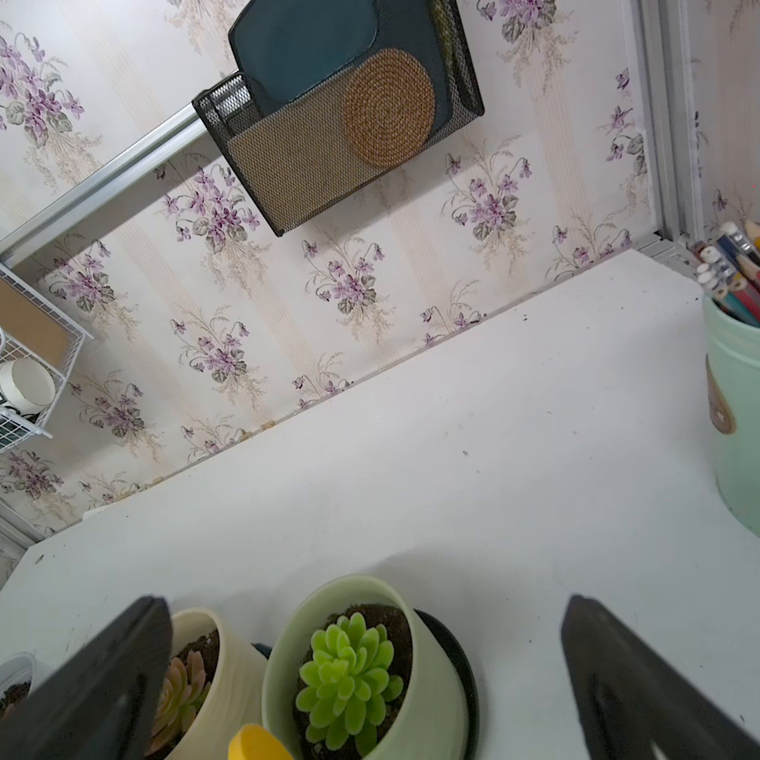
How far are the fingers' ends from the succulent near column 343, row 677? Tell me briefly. Right now, the succulent near column 343, row 677 is 17.5 cm from the gripper tips.
